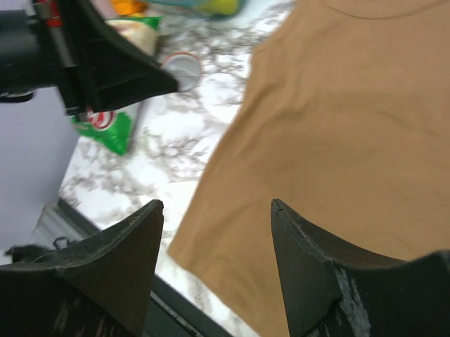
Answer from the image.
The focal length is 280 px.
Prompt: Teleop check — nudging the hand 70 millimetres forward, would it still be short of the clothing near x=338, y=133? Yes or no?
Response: yes

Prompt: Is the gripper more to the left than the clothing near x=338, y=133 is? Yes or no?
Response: yes

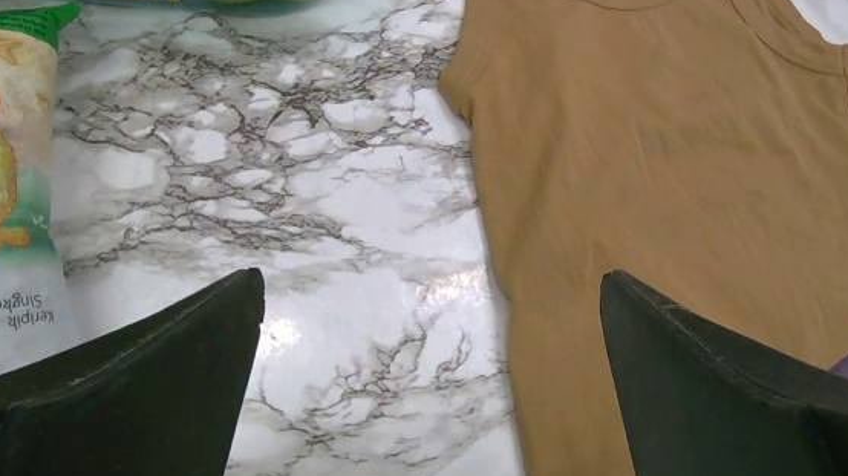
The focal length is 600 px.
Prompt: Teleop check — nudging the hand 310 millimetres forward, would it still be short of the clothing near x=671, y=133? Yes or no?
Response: no

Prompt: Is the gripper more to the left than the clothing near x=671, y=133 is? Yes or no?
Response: yes

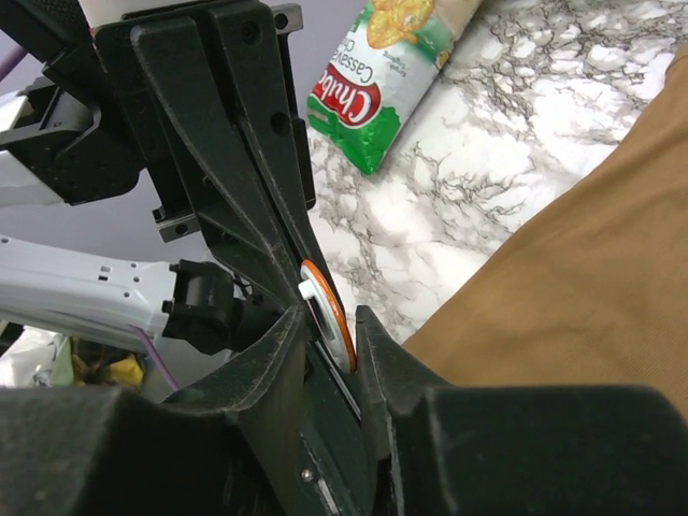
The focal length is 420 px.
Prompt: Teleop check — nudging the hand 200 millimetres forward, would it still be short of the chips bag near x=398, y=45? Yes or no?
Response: yes

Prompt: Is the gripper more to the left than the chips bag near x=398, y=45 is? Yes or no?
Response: yes

